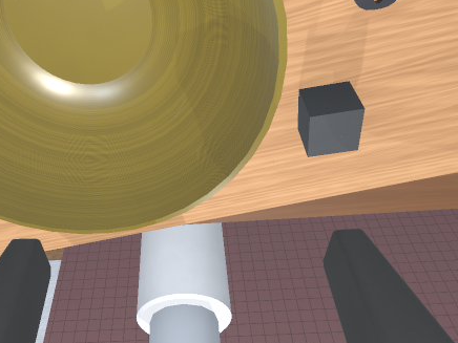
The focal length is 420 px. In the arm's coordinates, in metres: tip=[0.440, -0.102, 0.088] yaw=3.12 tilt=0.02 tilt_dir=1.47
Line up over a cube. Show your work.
Cube: pixel (330, 119)
Spot straight below the gripper: (179, 40)
Offset right in the image: about 0.079 m
Offset up in the image: about -0.037 m
Image right, in the arm's axes = (cos(yaw), sin(yaw)) = (cos(3.12), sin(3.12)) = (-1.000, 0.022)
Image up, in the arm's axes = (-sin(yaw), cos(yaw)) = (-0.022, -1.000)
Move = offset right * image right + offset up * image up = 0.079 * (-1.000, 0.022) + (-0.037) * (-0.022, -1.000) = (-0.078, 0.039) m
New position = tip + move = (0.440, -0.102) + (-0.078, 0.039) = (0.362, -0.063) m
Length of the move = sqrt((-0.078)^2 + 0.039^2) = 0.087 m
Already lined up (within 0.02 m)? 0.087 >= 0.02, so no
